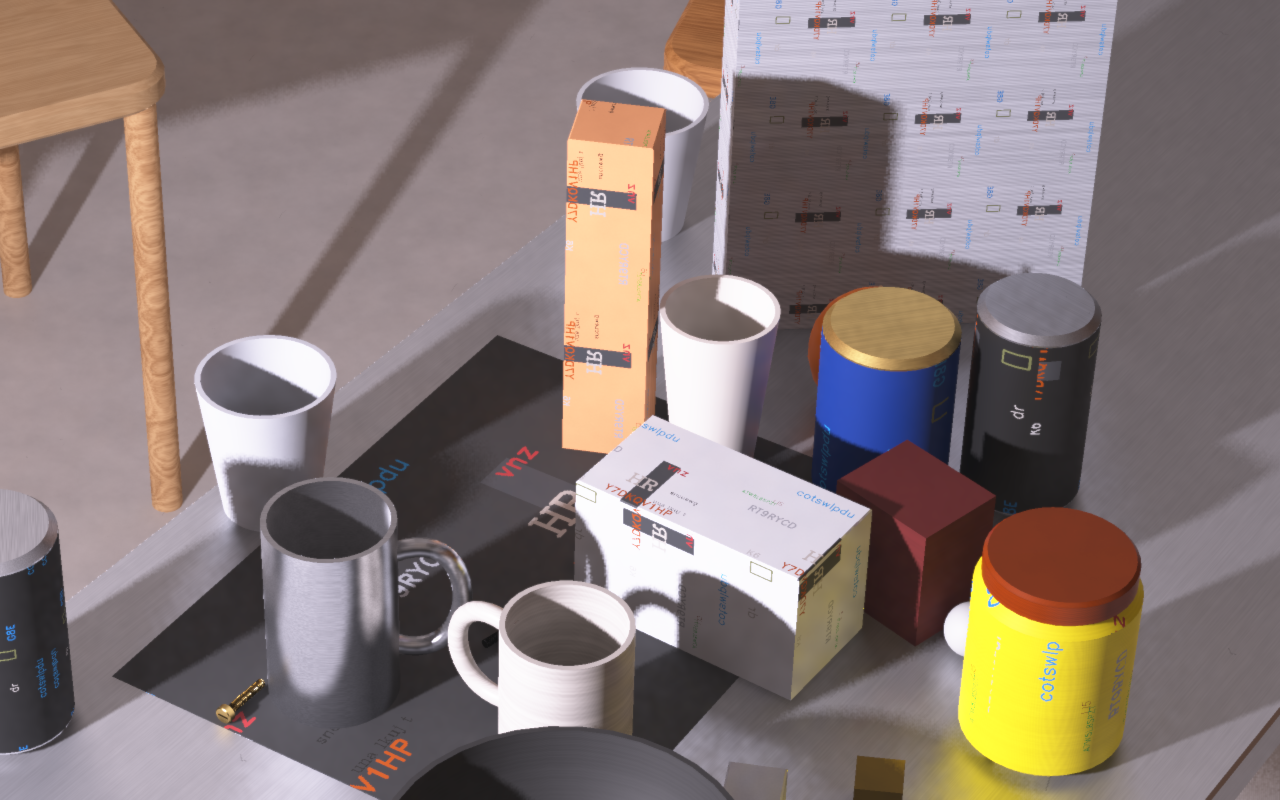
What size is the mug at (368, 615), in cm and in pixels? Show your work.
True size ≈ 12.0 cm
Opposite edges: (362, 482), (373, 718)
Apparent size = √((373 - 362)² + (718 - 482)²) = 236 px
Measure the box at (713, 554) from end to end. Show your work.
True size ≈ 16.2 cm
Opposite edges: (576, 495), (862, 618)
Apparent size = √((862 - 576)² + (618 - 495)²) = 311 px
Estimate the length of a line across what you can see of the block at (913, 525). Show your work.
True size ≈ 8.5 cm
Opposite edges: (864, 603), (950, 467)
Apparent size = √((950 - 864)² + (603 - 467)²) = 161 px
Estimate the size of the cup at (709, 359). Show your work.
True size ≈ 8.8 cm
Opposite edges: (696, 433), (726, 275)
Apparent size = √((726 - 696)² + (433 - 275)²) = 161 px
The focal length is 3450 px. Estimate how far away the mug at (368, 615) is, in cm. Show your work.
Depth = focal length · true size / apparent size = 3450 · 12.0 / 236 = 175.4 cm
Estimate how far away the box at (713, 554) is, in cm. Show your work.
Depth = focal length · true size / apparent size = 3450 · 16.2 / 311 = 179.7 cm
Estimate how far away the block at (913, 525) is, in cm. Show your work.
Depth = focal length · true size / apparent size = 3450 · 8.5 / 161 = 182.1 cm
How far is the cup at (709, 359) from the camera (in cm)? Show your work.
Depth = focal length · true size / apparent size = 3450 · 8.8 / 161 = 188.6 cm
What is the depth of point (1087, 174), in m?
1.965
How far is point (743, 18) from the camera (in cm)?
188.1
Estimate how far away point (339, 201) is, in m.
3.569
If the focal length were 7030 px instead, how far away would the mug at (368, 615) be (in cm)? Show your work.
Depth = focal length · true size / apparent size = 7030 · 12.0 / 236 = 357.5 cm
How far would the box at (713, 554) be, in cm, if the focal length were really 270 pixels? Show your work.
Depth = focal length · true size / apparent size = 270 · 16.2 / 311 = 14.1 cm
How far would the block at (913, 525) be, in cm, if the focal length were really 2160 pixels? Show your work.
Depth = focal length · true size / apparent size = 2160 · 8.5 / 161 = 114.0 cm
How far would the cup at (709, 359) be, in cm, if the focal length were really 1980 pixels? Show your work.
Depth = focal length · true size / apparent size = 1980 · 8.8 / 161 = 108.2 cm
